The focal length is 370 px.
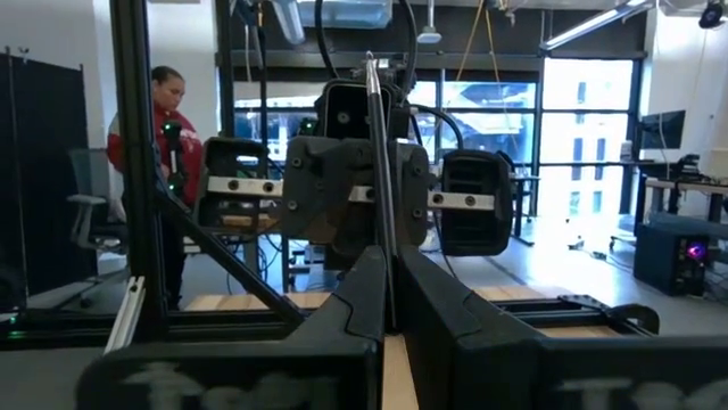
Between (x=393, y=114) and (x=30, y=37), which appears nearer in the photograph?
(x=393, y=114)

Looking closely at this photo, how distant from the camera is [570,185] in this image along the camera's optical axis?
14.932ft

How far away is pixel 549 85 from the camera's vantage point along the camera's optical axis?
4.425m

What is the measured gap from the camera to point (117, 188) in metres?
2.629

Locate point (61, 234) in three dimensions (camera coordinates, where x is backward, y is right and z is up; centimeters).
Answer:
(-265.4, -217.1, -23.8)

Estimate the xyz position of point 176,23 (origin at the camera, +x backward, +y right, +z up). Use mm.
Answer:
(-3462, -1743, 1674)

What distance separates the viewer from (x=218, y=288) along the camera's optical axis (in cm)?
268.6

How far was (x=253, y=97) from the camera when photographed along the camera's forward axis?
3.598 meters

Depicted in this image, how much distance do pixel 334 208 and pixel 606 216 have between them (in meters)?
5.255

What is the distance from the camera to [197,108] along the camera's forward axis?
3.523 m

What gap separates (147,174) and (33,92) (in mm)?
2823

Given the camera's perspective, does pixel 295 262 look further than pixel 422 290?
Yes

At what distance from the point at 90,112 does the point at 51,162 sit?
559 millimetres

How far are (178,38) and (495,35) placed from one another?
3.464m

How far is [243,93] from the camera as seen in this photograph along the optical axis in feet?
11.816

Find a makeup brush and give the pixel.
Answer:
(380, 195)

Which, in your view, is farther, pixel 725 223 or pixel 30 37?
pixel 725 223

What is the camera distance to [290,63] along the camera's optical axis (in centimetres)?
393.7
